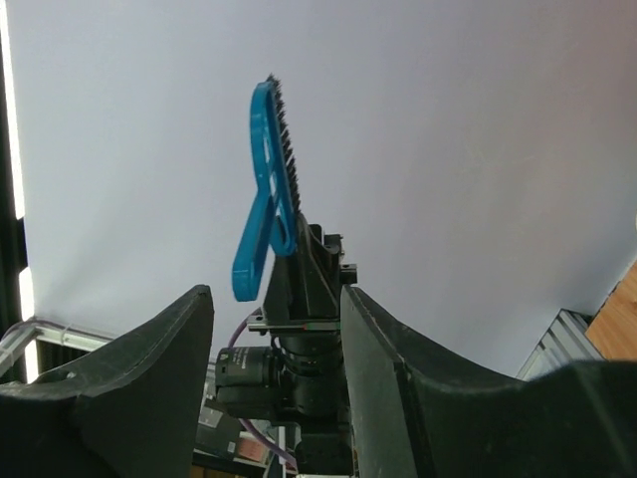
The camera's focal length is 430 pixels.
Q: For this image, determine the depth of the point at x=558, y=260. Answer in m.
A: about 0.708m
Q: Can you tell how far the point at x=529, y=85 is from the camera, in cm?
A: about 58.3cm
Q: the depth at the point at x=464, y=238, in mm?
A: about 695mm
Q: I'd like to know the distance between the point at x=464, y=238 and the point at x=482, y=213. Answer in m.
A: about 0.048m
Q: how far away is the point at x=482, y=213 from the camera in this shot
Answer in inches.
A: about 26.5in
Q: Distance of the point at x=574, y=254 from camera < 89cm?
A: yes
